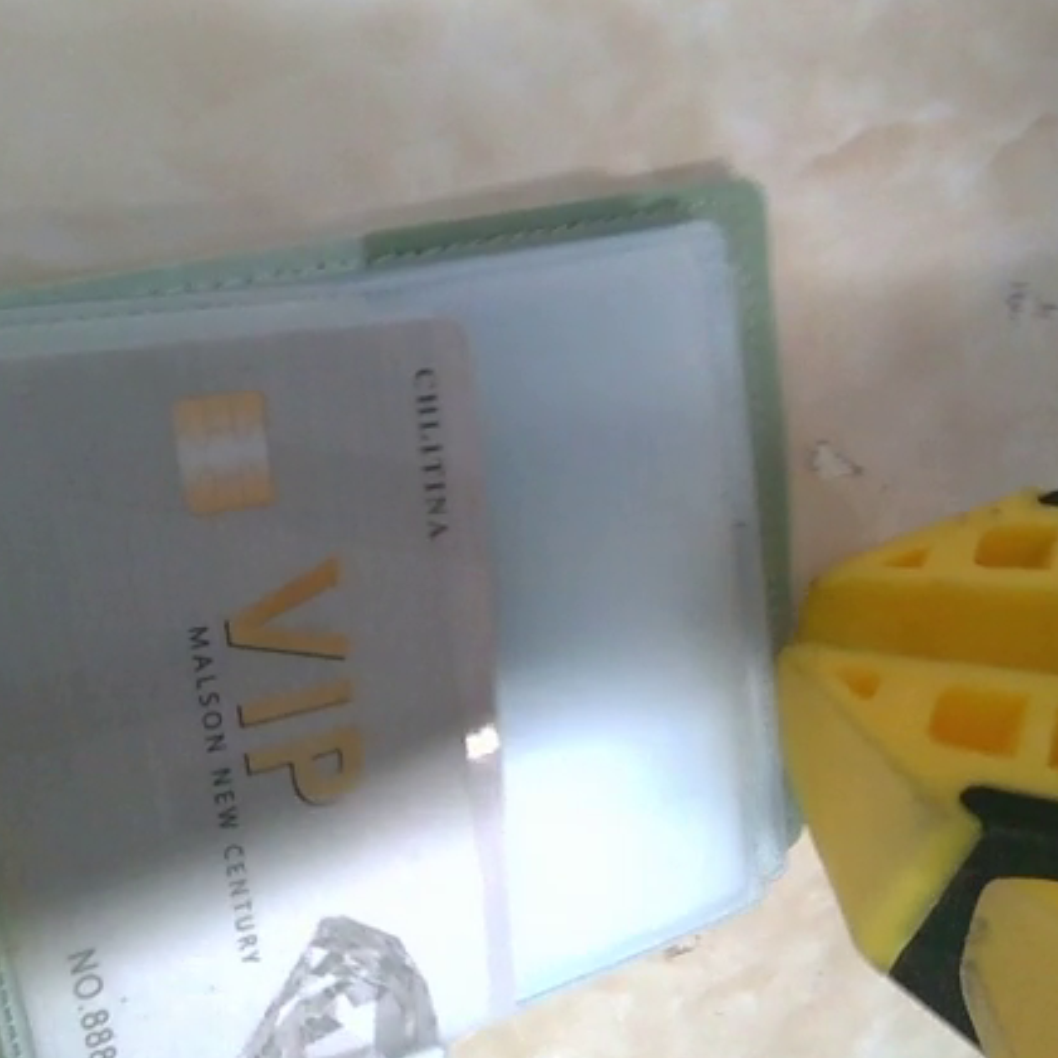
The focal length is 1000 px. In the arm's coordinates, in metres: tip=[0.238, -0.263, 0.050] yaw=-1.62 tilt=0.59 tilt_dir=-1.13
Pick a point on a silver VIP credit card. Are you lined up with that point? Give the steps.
Silver VIP credit card: at (260, 706)
Spot straight below the gripper: (376, 828)
Gap right in the picture: about -0.013 m
Gap up in the picture: about 0.016 m
Picture right, in the arm's axes = (cos(yaw), sin(yaw)) = (cos(-1.62), sin(-1.62)) = (-0.049, -0.999)
Picture up, in the arm's axes = (-sin(yaw), cos(yaw)) = (0.999, -0.049)
Move = gap right * picture right + gap up * picture up = -0.013 * (-0.049, -0.999) + 0.016 * (0.999, -0.049) = (0.017, 0.012) m
Goal = tip + move = (0.238, -0.263) + (0.017, 0.012) = (0.255, -0.251) m
Distance to move = sqrt(0.017^2 + 0.012^2) = 0.021 m
Lined up (within 0.02 m)? 0.021 >= 0.02, so no
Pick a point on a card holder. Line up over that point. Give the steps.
Card holder: at (688, 222)
Spot straight below the gripper: (376, 828)
Gap right in the picture: about 0.048 m
Gap up in the picture: about 0.070 m
Picture right, in the arm's axes = (cos(yaw), sin(yaw)) = (cos(-1.62), sin(-1.62)) = (-0.049, -0.999)
Picture up, in the arm's axes = (-sin(yaw), cos(yaw)) = (0.999, -0.049)
Move = gap right * picture right + gap up * picture up = 0.048 * (-0.049, -0.999) + 0.070 * (0.999, -0.049) = (0.068, -0.051) m
Goal = tip + move = (0.238, -0.263) + (0.068, -0.051) = (0.306, -0.314) m
Distance to move = sqrt(0.068^2 + (-0.051)^2) = 0.085 m
Lined up to begin with (within 0.02 m)? 0.085 >= 0.02, so no
